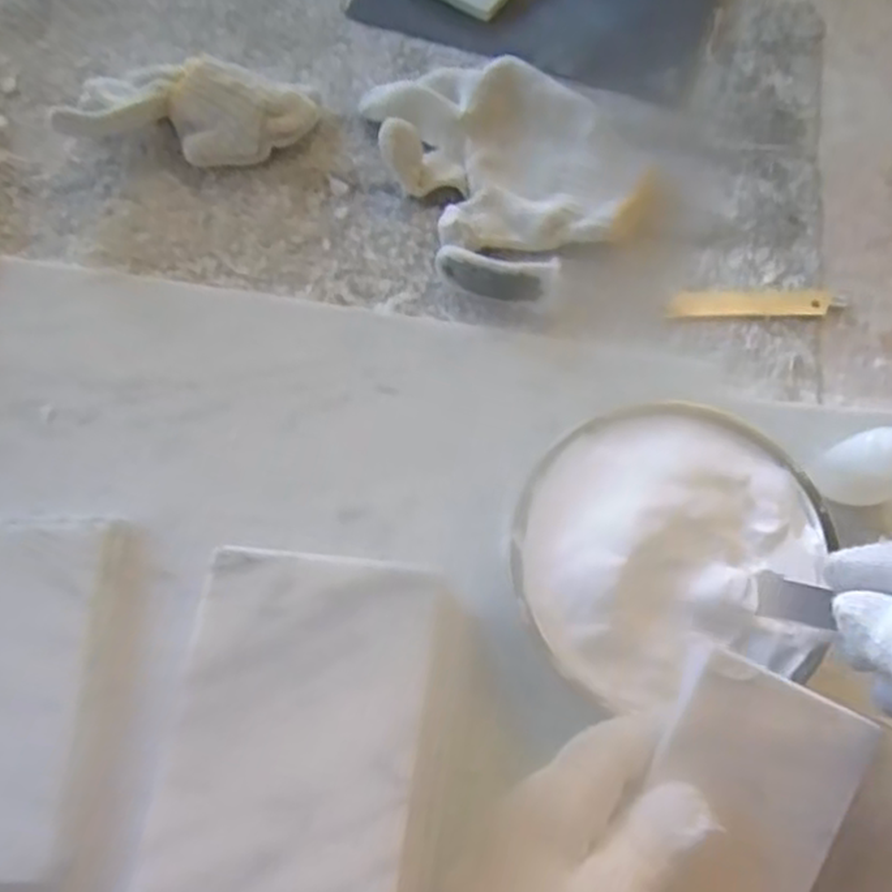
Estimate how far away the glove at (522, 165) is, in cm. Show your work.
Endpoints: (384, 161), (646, 161)
Physical size ≈ 15.5 cm
Apparent size = 646 − 384 = 262 px
Focal length ≈ 840 px
Depth = focal length × physical size / apparent size = 840 × 15.5 / 262 = 49.7 cm
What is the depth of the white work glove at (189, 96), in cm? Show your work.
Endpoints: (49, 115), (321, 109)
Physical size ≈ 16.0 cm
Apparent size = √((321 − 49)² + (115 − 109)²) = 272 px
Depth = focal length × physical size / apparent size = 840 × 16.0 / 272 = 49.4 cm
